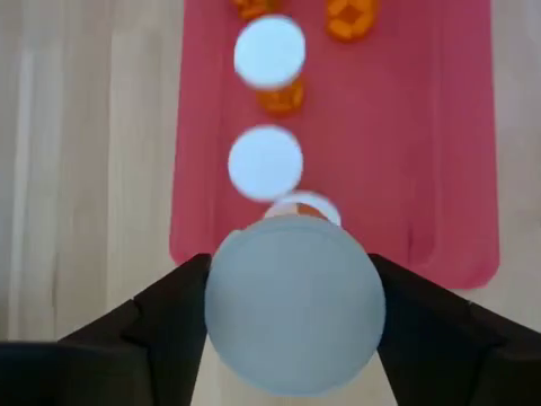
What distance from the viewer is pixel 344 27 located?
285mm

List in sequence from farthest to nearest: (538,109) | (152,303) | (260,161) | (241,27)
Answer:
(241,27), (538,109), (260,161), (152,303)

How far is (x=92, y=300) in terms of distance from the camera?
289 mm

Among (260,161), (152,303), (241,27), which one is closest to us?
(152,303)

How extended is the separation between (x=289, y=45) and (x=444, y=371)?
0.680 feet

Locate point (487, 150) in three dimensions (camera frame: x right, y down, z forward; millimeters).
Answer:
(156, -38, 276)

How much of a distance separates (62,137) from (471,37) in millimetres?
345

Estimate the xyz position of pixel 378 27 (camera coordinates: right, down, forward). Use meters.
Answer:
(0.084, -0.139, 0.296)

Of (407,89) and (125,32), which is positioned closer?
(407,89)

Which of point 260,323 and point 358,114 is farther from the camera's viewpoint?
point 358,114

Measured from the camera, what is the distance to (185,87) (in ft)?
1.005

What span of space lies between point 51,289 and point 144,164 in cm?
13.3

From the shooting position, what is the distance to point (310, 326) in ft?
0.286

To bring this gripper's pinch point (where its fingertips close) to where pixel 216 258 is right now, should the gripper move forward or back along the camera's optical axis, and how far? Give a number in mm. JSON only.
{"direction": "back", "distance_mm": 19}

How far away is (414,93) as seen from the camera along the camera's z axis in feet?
0.941

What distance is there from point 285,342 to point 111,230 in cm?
25.0

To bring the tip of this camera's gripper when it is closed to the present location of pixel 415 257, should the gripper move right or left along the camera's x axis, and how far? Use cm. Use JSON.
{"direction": "right", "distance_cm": 10.3}

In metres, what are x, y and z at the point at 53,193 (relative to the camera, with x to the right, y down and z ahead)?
(-0.191, -0.008, 0.305)

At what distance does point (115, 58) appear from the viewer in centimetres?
31.7

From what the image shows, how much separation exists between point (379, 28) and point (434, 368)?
28.8cm

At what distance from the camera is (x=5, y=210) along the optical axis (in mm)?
308

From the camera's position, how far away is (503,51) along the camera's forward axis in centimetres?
28.4

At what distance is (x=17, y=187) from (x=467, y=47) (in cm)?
39.1

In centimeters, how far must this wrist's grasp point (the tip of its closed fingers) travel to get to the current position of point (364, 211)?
18.3

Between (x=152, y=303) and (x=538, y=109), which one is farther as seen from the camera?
(x=538, y=109)

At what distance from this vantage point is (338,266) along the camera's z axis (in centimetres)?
8.7

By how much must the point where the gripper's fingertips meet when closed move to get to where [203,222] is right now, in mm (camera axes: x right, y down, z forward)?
(-55, -4, 179)
